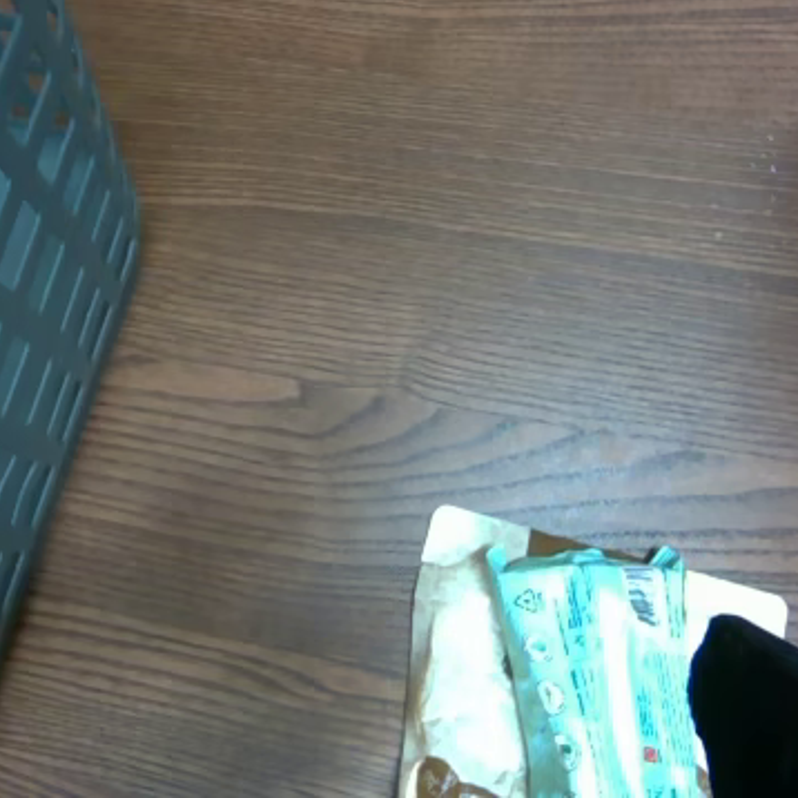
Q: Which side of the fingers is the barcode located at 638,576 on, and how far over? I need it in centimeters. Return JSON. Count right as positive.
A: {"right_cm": 13.1}
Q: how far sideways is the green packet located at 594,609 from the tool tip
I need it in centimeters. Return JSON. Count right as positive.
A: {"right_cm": 10.9}
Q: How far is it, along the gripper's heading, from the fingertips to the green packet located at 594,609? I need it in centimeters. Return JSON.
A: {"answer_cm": 14.8}
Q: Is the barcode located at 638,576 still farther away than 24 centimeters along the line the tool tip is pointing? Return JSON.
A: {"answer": false}
